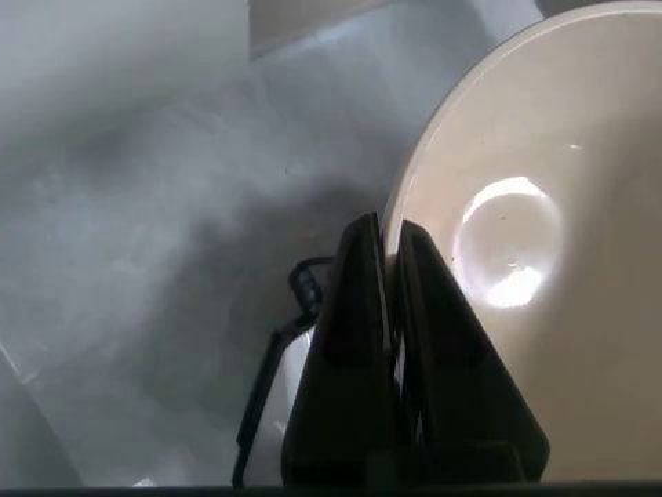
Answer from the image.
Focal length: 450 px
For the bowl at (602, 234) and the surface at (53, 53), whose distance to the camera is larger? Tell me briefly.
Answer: The farther one is the surface at (53, 53).
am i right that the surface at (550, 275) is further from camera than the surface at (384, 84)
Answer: No.
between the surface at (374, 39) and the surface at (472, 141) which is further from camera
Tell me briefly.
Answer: I'd go with the surface at (374, 39).
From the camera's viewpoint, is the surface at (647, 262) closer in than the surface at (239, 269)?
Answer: Yes.
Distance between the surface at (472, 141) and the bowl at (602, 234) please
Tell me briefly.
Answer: Looks like 6.9cm.
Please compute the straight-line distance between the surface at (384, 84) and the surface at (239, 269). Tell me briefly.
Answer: Straight line: 34.1cm.
